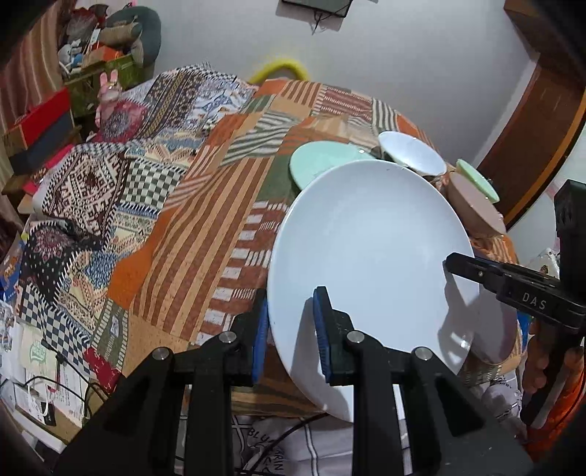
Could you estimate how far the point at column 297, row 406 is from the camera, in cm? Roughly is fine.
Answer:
16cm
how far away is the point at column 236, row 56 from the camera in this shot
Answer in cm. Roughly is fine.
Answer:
107cm
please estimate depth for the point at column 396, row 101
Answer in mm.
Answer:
1371mm
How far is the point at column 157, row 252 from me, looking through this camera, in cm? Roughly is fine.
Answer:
25cm
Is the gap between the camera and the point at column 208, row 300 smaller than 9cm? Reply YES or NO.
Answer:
NO
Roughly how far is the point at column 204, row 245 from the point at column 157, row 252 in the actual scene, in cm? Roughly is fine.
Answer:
7cm
